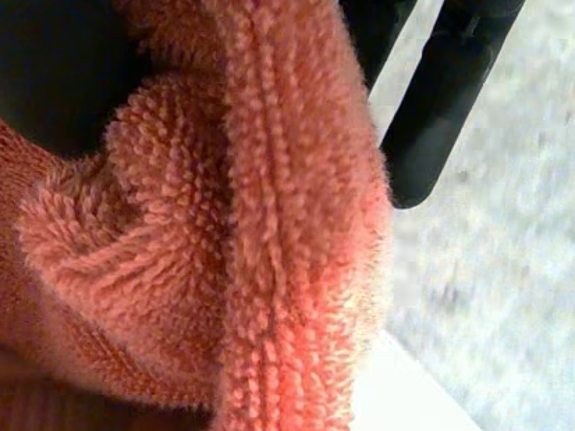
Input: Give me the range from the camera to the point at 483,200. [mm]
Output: ~556 mm.
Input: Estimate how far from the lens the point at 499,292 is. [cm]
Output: ~55.1 cm.
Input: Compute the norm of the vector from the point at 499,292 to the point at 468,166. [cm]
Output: ~12.6 cm.
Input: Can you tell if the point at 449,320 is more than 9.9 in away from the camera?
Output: Yes.
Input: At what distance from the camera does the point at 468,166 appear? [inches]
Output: ~22.0 in.
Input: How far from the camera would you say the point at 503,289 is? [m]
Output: ~0.549 m.
